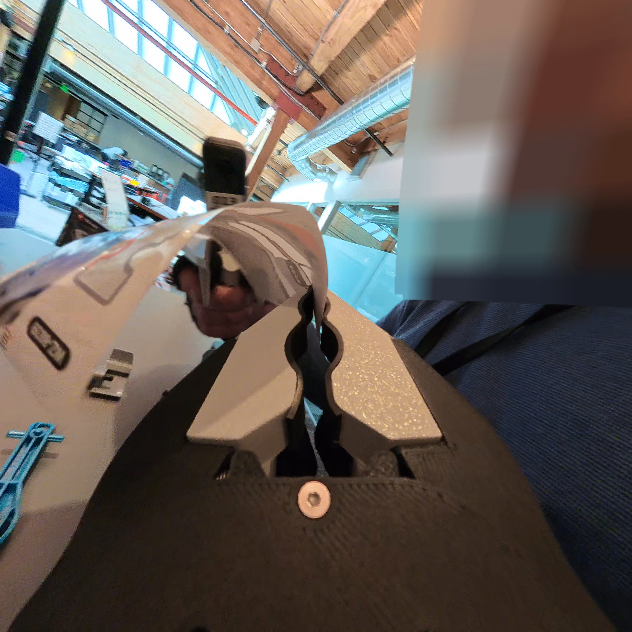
The camera sees the sticker sheet near (270,253) at a depth of 5 inches.
The z-distance from the camera to the counter near (68,427) is 8 inches.
From the lens, the spot at (195,259) is about 7 inches away.
Comparing the spot at (220,140) with the spot at (297,276), the object at greater depth is the spot at (220,140).
From where the picture was taken, the spot at (231,220) is about 4 inches away.
Between the spot at (480,452) and the spot at (84,2), the one more in the foreground is the spot at (480,452).
The estimated depth of the spot at (603,598) from the camera is 5 inches.
